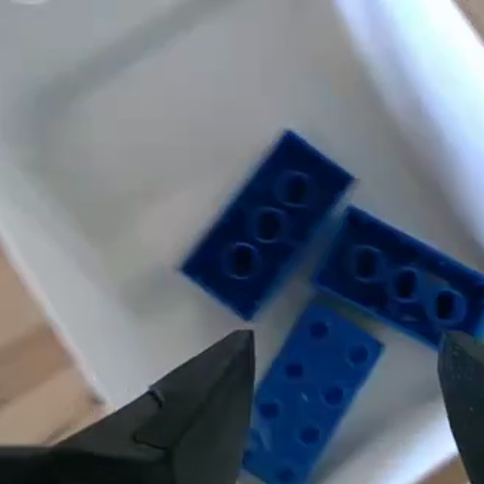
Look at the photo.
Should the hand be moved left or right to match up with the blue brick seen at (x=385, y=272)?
Right.
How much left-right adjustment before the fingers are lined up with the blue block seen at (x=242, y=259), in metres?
Left 0.034 metres.
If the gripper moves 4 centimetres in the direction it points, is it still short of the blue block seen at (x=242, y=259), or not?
Yes.
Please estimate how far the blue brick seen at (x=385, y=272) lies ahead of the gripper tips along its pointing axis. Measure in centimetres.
6.7 centimetres.
